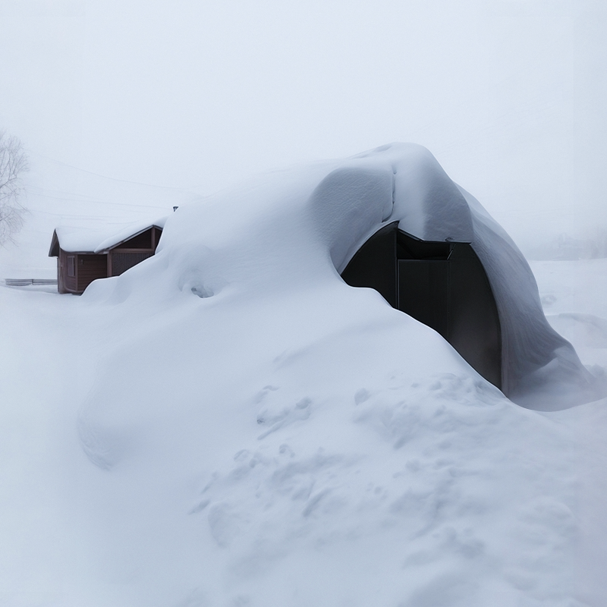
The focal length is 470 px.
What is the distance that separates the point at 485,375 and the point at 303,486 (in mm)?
5607

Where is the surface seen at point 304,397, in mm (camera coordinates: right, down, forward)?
(9, 740, 3680)

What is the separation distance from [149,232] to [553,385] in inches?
627

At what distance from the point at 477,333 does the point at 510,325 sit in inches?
21.1

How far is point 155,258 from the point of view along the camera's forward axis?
286 inches

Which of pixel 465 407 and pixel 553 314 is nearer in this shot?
pixel 465 407

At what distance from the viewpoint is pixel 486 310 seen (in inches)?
291

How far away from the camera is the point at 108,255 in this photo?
18562mm

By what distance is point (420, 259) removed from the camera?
23.2 ft

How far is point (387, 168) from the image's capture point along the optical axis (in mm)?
6777

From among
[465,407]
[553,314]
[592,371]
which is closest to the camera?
[465,407]

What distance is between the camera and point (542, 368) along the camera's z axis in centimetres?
824

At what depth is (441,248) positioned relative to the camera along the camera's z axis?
695 cm

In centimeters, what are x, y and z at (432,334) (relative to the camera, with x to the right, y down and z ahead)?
(112, 27, 407)

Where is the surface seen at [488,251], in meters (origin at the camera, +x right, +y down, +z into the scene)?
(2.86, -0.81, 7.29)

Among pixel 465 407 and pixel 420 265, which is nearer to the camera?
pixel 465 407

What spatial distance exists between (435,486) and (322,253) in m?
3.37

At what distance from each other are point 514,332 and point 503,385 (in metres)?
0.87

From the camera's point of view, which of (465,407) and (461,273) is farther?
(461,273)

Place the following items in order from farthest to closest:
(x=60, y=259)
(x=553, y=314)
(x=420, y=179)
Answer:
1. (x=60, y=259)
2. (x=553, y=314)
3. (x=420, y=179)

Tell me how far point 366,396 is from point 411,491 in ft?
2.91

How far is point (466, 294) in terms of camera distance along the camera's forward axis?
24.2 ft

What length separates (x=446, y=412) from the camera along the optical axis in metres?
3.14
